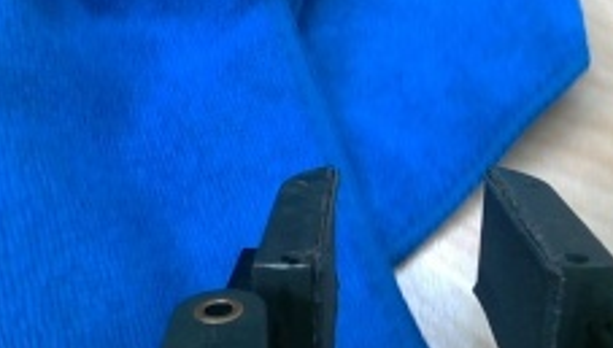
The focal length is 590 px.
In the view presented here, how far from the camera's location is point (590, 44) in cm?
16.1

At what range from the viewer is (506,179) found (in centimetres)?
9.5

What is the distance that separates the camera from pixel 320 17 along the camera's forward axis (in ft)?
0.605

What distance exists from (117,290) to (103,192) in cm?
3.5

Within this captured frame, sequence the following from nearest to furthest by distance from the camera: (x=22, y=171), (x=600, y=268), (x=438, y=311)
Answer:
(x=600, y=268) < (x=438, y=311) < (x=22, y=171)

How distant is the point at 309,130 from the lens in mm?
159

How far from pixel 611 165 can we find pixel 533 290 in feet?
0.270

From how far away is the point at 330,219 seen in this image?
3.39 inches

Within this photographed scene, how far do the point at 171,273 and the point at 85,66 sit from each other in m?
0.076

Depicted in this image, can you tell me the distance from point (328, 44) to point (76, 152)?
0.254 ft

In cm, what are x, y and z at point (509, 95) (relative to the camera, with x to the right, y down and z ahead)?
(5.4, -2.1, 15.1)

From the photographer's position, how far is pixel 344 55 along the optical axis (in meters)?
0.174

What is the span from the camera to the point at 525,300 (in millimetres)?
77

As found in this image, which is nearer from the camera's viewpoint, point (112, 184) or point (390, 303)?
point (390, 303)

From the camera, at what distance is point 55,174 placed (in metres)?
0.160

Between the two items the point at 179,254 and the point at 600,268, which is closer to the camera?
the point at 600,268

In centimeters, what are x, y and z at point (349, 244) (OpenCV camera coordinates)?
(1.1, 1.7, 14.2)

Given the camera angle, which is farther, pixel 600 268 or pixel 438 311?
pixel 438 311

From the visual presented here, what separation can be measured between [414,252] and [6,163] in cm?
10.8

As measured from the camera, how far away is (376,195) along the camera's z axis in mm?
149

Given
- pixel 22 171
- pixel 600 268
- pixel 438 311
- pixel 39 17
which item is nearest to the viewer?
pixel 600 268

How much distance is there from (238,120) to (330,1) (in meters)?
0.052

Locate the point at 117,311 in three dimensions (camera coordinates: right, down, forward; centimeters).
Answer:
(-4.0, 3.0, 13.1)
